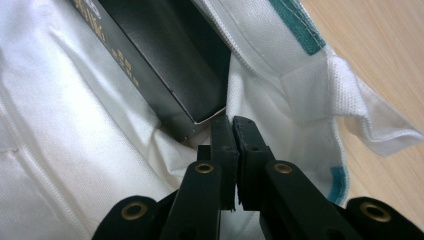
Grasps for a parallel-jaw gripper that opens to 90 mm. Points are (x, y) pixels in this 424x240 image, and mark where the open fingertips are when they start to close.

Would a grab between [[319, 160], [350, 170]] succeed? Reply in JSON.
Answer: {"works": false, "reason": "slips"}

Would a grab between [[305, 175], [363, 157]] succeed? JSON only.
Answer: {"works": true}

